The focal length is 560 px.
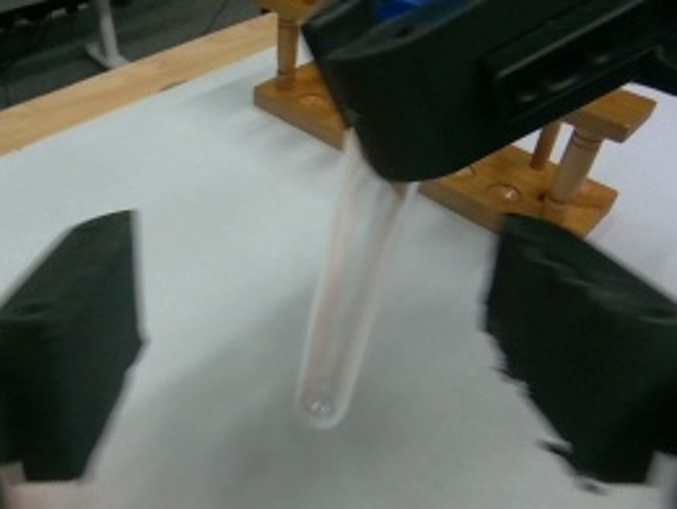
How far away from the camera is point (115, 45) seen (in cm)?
169.2

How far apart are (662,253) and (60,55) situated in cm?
194.3

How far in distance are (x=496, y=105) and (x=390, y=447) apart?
0.18 metres

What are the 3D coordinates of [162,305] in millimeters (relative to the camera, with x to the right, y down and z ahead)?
(-88, 25, 273)

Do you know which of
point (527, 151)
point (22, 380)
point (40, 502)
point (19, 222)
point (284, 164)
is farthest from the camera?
point (527, 151)

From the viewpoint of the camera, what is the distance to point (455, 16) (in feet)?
0.24

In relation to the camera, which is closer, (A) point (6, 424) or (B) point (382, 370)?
(A) point (6, 424)

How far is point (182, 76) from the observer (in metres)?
0.48

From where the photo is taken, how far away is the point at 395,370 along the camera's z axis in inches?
10.31

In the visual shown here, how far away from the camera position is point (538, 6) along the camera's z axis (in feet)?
0.25

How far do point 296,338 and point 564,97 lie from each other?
202 millimetres

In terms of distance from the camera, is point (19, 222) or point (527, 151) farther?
point (527, 151)

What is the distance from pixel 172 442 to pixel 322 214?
16.1 cm

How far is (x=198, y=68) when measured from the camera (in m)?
0.50

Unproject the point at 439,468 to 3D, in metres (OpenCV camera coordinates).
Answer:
(0.038, 0.084, 0.230)

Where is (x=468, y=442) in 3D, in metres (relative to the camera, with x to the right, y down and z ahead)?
(0.051, 0.076, 0.240)

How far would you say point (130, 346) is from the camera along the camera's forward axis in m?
0.09

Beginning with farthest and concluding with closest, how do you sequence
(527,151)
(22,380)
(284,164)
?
(527,151) > (284,164) > (22,380)

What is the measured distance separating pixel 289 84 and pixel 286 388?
24.2 cm

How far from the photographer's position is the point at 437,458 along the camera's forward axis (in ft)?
0.77

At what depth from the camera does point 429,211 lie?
34.4cm

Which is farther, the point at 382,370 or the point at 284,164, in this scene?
the point at 284,164

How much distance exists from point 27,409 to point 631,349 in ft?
0.24
